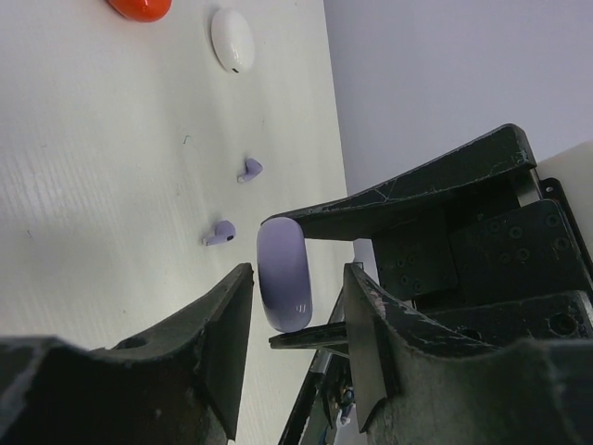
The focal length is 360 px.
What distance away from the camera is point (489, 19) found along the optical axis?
634 millimetres

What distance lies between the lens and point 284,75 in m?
0.436

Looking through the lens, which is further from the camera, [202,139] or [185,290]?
[202,139]

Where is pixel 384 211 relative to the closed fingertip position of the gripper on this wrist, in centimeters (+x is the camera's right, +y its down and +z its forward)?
(4.2, -2.4, 2.3)

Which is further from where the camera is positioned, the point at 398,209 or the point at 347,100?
the point at 347,100

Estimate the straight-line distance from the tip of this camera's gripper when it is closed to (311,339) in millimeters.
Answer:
31

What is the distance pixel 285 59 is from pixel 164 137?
0.268 m

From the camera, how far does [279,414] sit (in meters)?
0.367

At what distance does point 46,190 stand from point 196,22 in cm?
17.6

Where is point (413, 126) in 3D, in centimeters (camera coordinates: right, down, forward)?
(22.5, -19.2, 72.8)

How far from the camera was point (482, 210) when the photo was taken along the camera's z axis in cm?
17.6

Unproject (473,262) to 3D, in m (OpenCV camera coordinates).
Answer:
(0.081, 0.019, 0.170)

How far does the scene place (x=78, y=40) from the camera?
0.551 ft

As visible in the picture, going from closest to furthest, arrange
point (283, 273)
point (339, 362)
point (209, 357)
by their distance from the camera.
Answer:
point (209, 357), point (283, 273), point (339, 362)

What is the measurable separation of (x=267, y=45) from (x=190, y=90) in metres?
0.171

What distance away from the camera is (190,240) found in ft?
0.796

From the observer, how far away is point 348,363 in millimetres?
598

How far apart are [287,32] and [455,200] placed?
1.213 feet

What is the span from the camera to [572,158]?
0.154 metres

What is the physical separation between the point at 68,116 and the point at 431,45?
0.680 m

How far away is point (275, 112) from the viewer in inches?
15.74

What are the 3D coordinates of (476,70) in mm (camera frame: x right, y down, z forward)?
(324, -280, 665)

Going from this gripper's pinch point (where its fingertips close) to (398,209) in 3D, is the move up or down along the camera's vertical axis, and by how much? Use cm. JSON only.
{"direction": "up", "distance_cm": 2.5}

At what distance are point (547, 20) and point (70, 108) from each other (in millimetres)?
748

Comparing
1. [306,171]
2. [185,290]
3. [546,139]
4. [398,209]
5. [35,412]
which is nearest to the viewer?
[35,412]

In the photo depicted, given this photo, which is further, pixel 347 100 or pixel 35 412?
pixel 347 100

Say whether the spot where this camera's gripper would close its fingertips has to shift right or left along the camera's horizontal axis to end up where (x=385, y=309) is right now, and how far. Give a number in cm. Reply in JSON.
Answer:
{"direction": "right", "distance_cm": 2.4}
